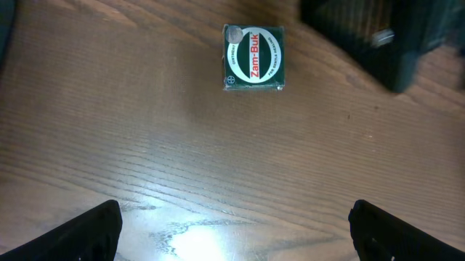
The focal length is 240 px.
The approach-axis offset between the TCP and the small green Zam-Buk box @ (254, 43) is 18 centimetres.
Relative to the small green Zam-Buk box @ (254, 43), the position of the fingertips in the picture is lower.
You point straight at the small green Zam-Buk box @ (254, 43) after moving 2 centimetres to the right and 5 centimetres up.
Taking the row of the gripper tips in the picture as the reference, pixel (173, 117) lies above it.
